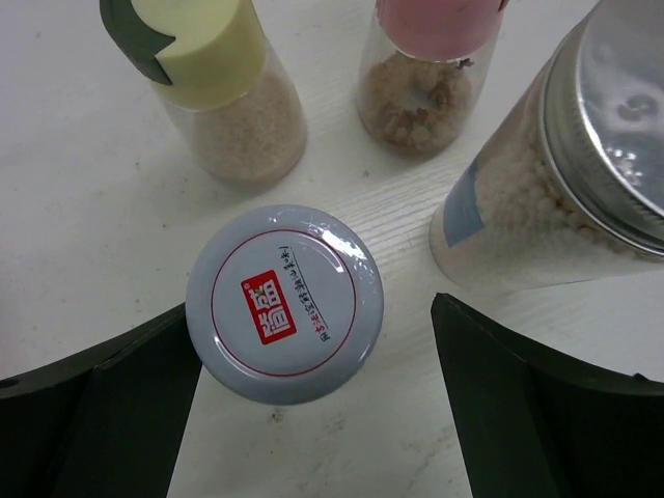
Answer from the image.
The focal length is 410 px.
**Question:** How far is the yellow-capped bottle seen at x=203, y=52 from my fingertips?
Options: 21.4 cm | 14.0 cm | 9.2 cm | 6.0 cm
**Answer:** 9.2 cm

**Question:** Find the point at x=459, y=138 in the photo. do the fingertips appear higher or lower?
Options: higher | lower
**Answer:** lower

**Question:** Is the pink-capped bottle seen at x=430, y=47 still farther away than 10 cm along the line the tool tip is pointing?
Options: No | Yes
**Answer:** No

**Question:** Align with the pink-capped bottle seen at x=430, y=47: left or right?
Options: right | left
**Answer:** right

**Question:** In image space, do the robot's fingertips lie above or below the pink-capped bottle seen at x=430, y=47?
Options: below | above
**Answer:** below

